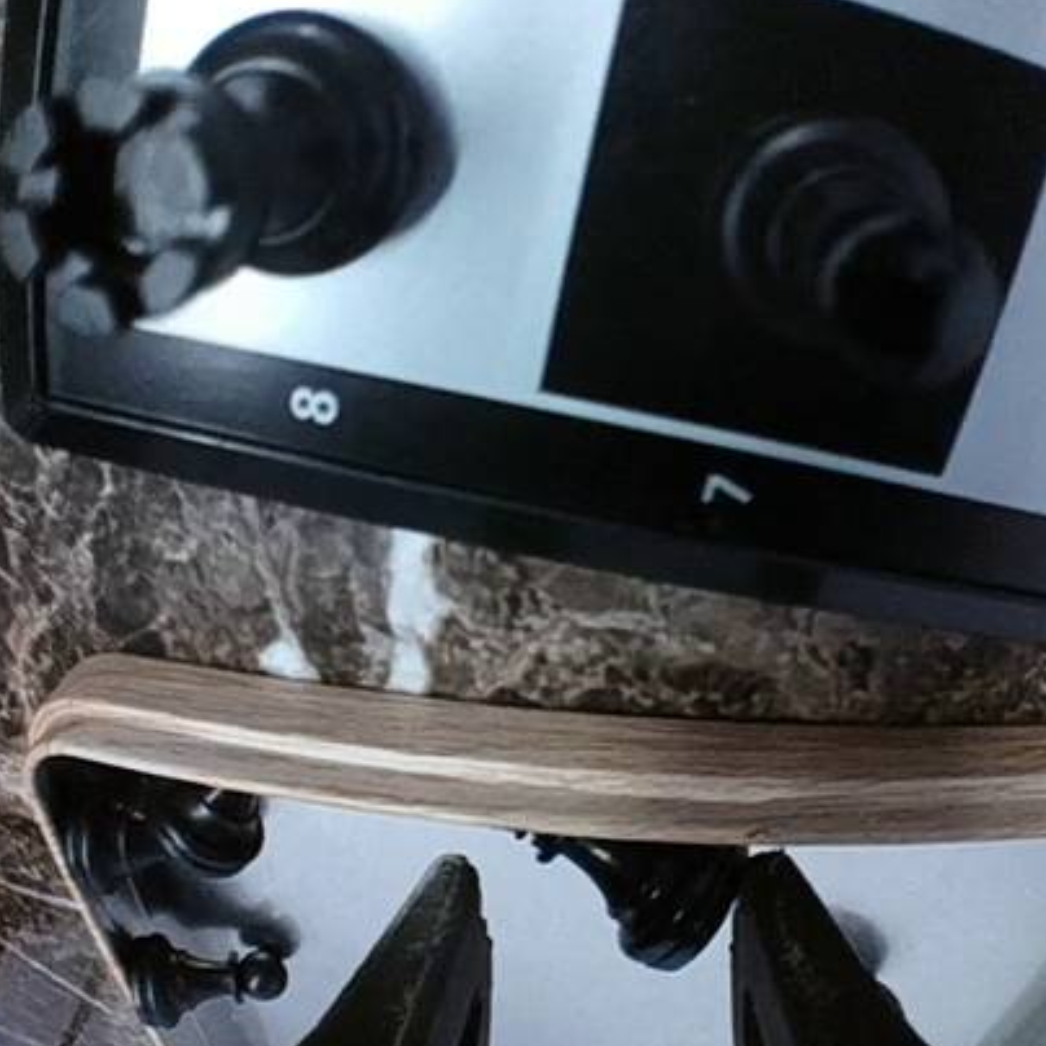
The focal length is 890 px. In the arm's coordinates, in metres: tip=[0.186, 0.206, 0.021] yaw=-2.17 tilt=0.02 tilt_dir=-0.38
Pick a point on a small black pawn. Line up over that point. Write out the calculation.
Small black pawn: pixel (169, 979)
Spot straight below the gripper: (610, 895)
Error right in the picture: about -0.067 m
Error up in the picture: about -0.031 m
Picture right, in the arm's axes = (cos(yaw), sin(yaw)) = (cos(-2.17), sin(-2.17)) = (-0.564, -0.826)
Picture up, in the arm's axes = (-sin(yaw), cos(yaw)) = (0.826, -0.564)
Move = error right * picture right + error up * picture up = -0.067 * (-0.564, -0.826) + (-0.031) * (0.826, -0.564) = (0.012, 0.073) m
Goal = tip + move = (0.186, 0.206) + (0.012, 0.073) = (0.198, 0.279) m
Distance to move = sqrt(0.012^2 + 0.073^2) = 0.074 m
Lined up already (within 0.02 m)? 0.074 >= 0.02, so no
